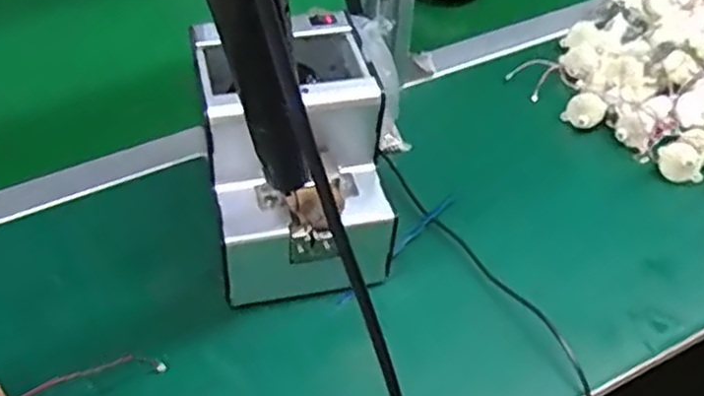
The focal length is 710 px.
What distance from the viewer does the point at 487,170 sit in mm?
664

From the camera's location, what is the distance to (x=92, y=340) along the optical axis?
1.718 feet

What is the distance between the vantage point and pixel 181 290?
0.55 meters

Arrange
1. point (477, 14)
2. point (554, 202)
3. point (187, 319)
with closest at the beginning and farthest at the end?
point (187, 319)
point (554, 202)
point (477, 14)

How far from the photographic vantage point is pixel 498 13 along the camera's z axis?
2.909ft

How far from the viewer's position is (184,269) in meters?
0.57

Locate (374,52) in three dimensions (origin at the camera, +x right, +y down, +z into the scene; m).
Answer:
(0.019, -0.125, 0.609)

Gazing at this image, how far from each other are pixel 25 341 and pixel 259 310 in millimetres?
176

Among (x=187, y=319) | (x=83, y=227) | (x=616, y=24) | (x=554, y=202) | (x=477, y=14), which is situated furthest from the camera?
(x=477, y=14)

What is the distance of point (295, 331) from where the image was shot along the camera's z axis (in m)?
0.54

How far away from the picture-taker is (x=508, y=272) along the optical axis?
59.3cm

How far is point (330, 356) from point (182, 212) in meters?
0.18

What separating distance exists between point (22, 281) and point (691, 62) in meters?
0.63

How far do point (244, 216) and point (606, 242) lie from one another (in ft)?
1.03

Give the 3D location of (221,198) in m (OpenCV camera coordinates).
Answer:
(-0.095, 0.000, 0.512)

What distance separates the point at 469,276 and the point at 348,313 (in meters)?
0.11

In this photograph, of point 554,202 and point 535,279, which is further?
point 554,202

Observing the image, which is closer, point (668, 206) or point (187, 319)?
point (187, 319)

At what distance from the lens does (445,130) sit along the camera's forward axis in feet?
2.29

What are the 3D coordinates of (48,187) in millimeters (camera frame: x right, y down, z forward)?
(-268, -9, 609)

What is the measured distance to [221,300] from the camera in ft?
1.80

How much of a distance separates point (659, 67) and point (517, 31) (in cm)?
16.4

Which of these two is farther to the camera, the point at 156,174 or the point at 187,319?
the point at 156,174
